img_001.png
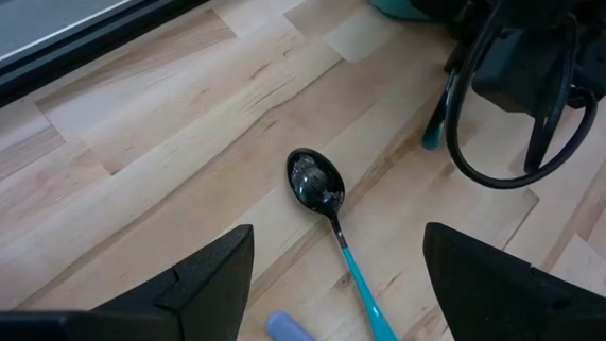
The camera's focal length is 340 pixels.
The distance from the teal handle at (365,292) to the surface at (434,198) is 11 cm.
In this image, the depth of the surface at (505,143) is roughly 34 cm.
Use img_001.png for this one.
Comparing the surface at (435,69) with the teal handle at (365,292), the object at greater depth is the surface at (435,69).
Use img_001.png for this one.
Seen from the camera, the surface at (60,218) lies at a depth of 25 cm.
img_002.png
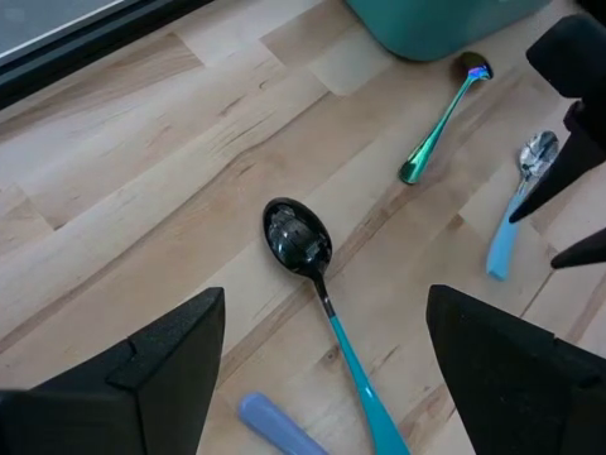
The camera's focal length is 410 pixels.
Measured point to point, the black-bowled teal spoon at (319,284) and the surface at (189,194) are 11 cm apart.
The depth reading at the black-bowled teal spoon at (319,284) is 27 cm.
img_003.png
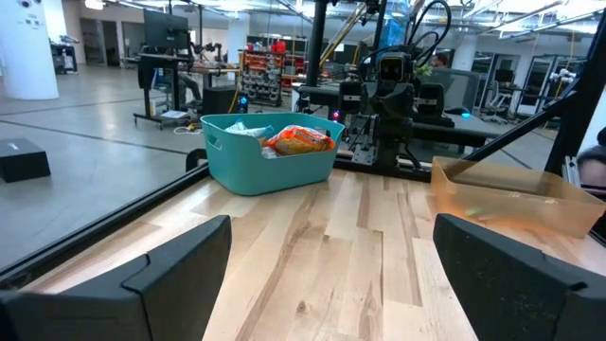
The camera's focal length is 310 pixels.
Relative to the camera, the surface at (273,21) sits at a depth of 479 cm.
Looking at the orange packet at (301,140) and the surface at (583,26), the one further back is the surface at (583,26).
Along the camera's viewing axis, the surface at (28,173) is 249 cm out.
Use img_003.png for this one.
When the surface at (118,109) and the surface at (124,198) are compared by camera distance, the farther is the surface at (118,109).
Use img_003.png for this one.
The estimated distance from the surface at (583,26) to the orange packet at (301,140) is 561 cm.
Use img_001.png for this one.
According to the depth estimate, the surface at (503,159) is 34 cm from the camera.
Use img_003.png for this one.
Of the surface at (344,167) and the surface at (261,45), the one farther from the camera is the surface at (261,45).
